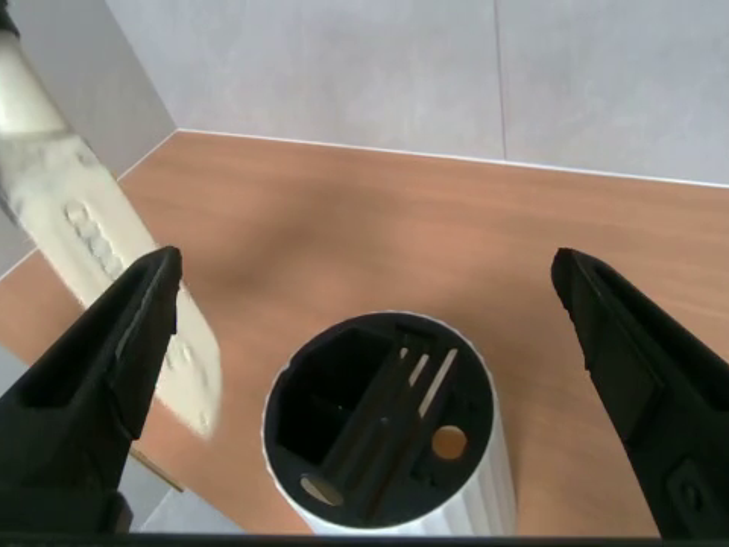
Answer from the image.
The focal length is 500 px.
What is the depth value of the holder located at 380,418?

30.8 cm or so.

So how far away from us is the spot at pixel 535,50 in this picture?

60.2 cm from the camera.

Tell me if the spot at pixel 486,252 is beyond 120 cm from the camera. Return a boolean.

false

